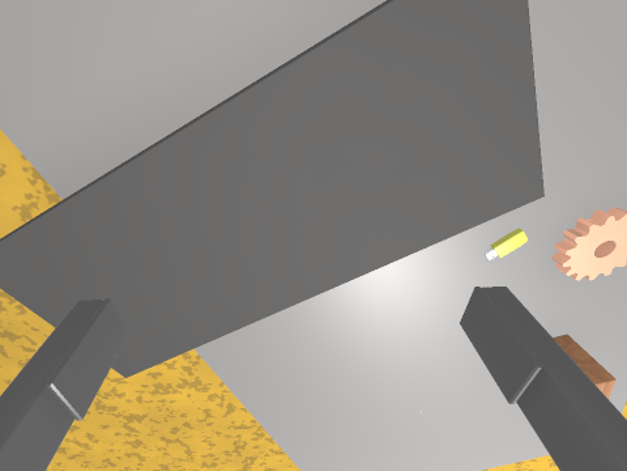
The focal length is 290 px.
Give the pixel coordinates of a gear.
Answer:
(593, 233)

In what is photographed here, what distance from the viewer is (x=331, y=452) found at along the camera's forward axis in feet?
1.214

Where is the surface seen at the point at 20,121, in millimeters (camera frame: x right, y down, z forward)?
(-163, -63, 151)

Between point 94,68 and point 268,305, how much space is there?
0.500ft

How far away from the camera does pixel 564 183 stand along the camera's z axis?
0.211m

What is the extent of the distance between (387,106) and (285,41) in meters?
0.076

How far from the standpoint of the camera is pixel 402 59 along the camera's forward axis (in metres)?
0.105

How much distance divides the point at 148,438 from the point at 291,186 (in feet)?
1.196

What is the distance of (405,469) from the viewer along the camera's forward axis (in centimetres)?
41.3

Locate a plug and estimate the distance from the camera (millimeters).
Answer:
(507, 244), 225 millimeters

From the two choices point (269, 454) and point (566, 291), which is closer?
point (566, 291)

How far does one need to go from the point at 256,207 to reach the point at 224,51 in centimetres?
8.8

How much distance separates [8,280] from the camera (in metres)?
0.130

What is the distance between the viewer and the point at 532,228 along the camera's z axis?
0.745 feet

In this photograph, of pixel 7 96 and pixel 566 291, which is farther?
pixel 566 291

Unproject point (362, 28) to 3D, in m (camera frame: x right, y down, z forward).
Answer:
(0.016, -0.069, 0.099)

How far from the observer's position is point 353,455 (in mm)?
381

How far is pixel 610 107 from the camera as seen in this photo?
188 mm

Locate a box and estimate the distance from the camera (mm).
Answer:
(295,181), 122 mm
